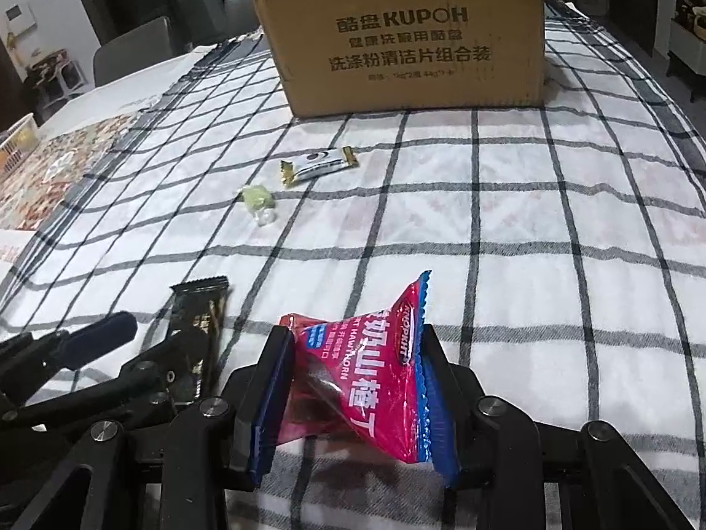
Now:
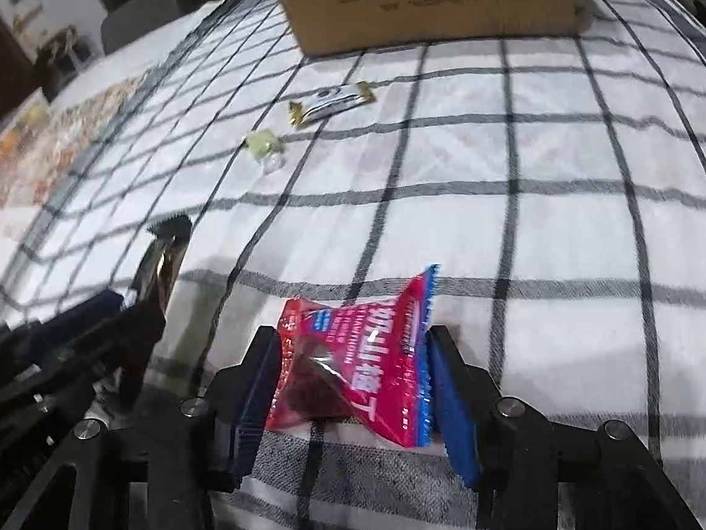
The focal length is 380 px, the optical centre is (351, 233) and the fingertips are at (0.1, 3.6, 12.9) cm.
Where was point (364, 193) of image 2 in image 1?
[347, 250]
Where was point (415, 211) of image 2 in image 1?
[391, 267]
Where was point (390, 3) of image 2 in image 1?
[377, 74]
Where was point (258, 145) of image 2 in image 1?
[253, 199]
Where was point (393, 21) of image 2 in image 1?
[378, 91]
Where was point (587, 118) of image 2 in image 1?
[544, 186]
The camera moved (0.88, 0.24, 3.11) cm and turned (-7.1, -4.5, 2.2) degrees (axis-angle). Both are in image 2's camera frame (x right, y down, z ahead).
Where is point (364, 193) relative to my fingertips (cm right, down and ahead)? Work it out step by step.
In image 1: (347, 250)
Lens distortion: small
Without the rotation = (347, 250) rotated by (7.1, 4.5, -2.2) degrees = (377, 202)
Disparity in x = 377 - 364 = 13 px
Pixels from centre = 377 - 351 = 26 px
Depth = (focal length * move right - pixels from centre * move ahead) / disparity = (380 * 0.88 - 26 * 3.11) / 13 = (334.4 - 80.86) / 13 = 253.54 / 13 = 19.5 cm
Right of the camera = (x - centre x) * depth / focal length = (364 - 351) * 19.5 / 380 = 0.7 cm
Down from the camera = (y - centre y) * depth / focal length = (193 - 233) * 19.5 / 380 = -2.1 cm
Offset = (right, down, depth) - fingertips = (0.7, -2.1, 19.5) - (0.1, 3.6, 12.9) = (0.6, -5.7, 6.6) cm
Between the fingers? no
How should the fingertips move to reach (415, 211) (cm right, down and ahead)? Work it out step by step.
In image 1: (391, 267)
Lens distortion: small
Without the rotation = (391, 267) rotated by (7.1, 4.5, -2.2) degrees = (422, 218)
Disparity in x = 422 - 415 = 7 px, too small to triangulate
Depth: about 17.7 cm
Right of the camera = (x - centre x) * depth / focal length = (415 - 351) * 17.7 / 380 = 3.0 cm
Down from the camera = (y - centre y) * depth / focal length = (211 - 233) * 17.7 / 380 = -1.0 cm
Offset = (right, down, depth) - fingertips = (3.0, -1.0, 17.7) - (0.1, 3.6, 12.9) = (2.9, -4.6, 4.8) cm
Between the fingers? no
